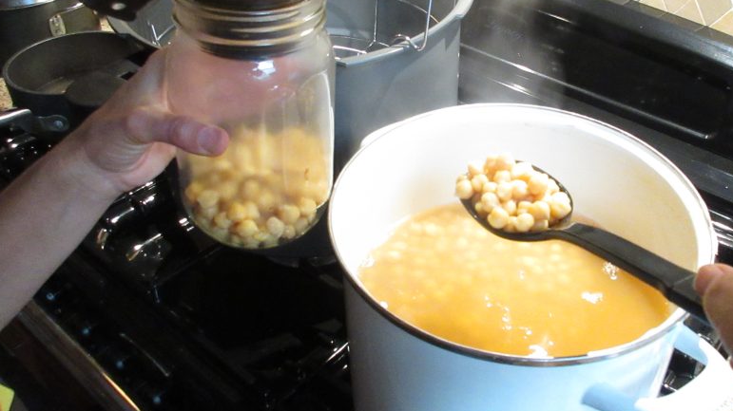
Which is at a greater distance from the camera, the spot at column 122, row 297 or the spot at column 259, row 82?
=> The spot at column 122, row 297, I'd say.
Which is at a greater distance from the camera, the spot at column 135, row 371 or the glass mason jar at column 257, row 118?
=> The spot at column 135, row 371, I'd say.
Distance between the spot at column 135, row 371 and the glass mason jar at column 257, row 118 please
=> That's roughly 233 millimeters.
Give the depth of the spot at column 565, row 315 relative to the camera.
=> That's 569 millimeters.
